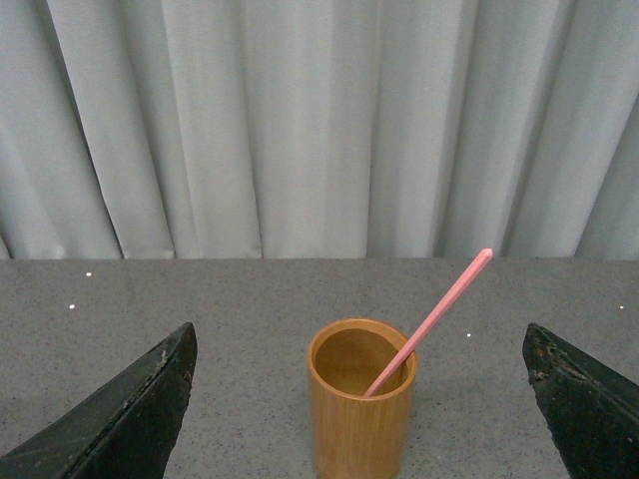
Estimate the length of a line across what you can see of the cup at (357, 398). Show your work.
Actual span ≈ 7.4 cm
Edges: (311, 398), (410, 398)
Span in the image = 410 - 311 = 99 px
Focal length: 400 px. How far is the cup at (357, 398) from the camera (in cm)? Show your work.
Depth = focal length · actual span / span in the image = 400 · 7.4 / 99 = 29.9 cm
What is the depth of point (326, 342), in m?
0.322
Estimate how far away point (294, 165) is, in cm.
57.9
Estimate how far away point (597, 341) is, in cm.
48.6
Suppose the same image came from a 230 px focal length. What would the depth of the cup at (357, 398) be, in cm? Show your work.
Depth = focal length · actual span / span in the image = 230 · 7.4 / 99 = 17.2 cm
